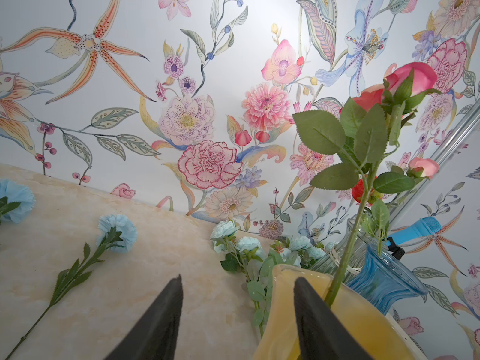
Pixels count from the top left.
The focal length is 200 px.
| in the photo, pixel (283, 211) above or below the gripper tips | above |
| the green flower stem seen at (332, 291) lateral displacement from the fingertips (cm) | right 8.4 |
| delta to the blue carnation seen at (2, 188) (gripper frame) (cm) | left 33.8, then down 5.7, then forward 18.7 |
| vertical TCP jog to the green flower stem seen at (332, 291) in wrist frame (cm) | down 8.1 |
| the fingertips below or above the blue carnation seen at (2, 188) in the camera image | below |
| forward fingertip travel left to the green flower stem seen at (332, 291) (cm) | 5.5 |
